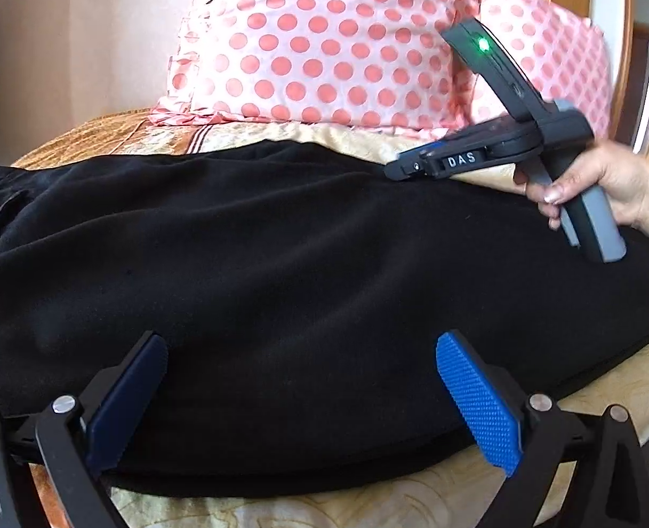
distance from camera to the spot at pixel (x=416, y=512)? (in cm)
approx. 8.1 centimeters
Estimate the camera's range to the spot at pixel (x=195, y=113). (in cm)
approx. 43.6 centimeters
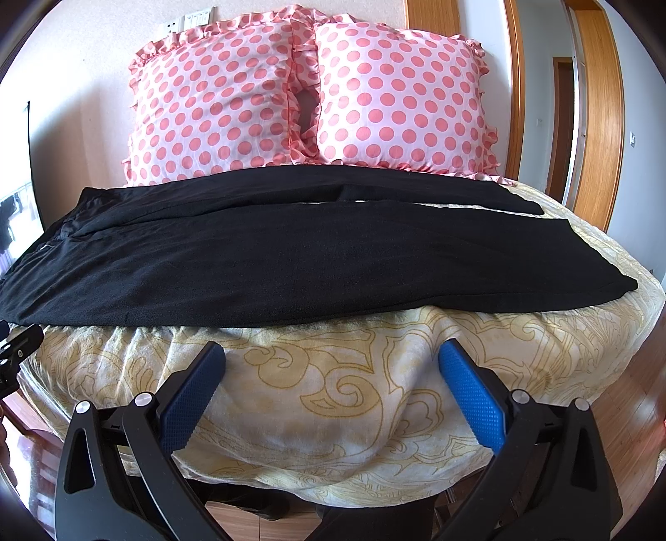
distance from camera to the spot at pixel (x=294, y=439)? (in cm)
approx. 8.3 centimeters
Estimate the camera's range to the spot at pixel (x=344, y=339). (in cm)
approx. 11.9 centimeters
